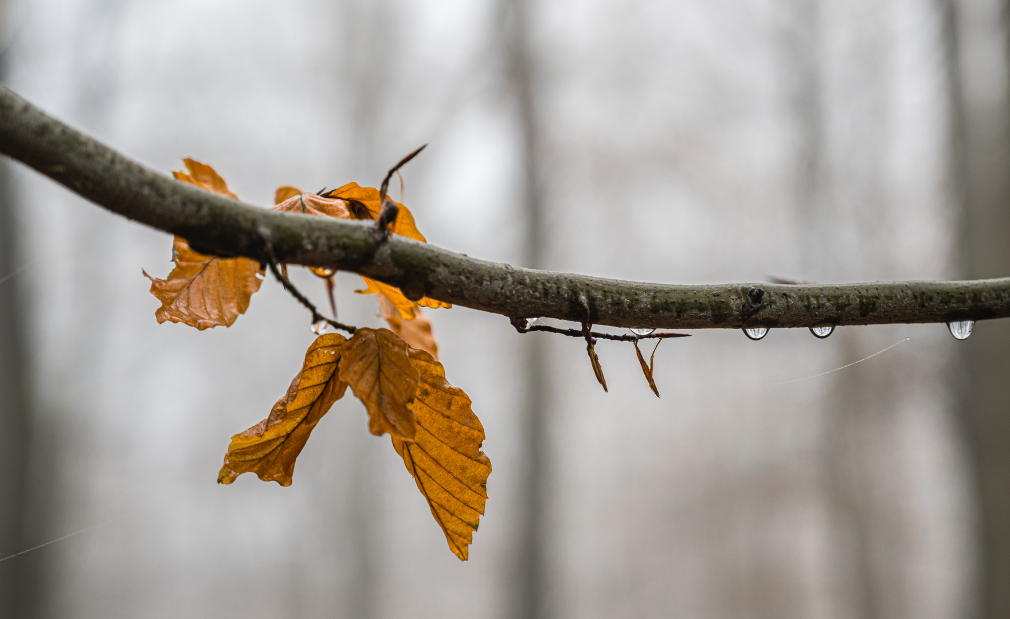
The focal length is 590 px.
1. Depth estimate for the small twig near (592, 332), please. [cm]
around 15.6 cm
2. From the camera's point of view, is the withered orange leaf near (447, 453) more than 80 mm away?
yes
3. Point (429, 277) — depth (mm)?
around 140 mm
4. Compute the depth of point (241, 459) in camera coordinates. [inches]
around 6.7 in
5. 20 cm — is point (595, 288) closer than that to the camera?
yes
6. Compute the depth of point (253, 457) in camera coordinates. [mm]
around 173 mm
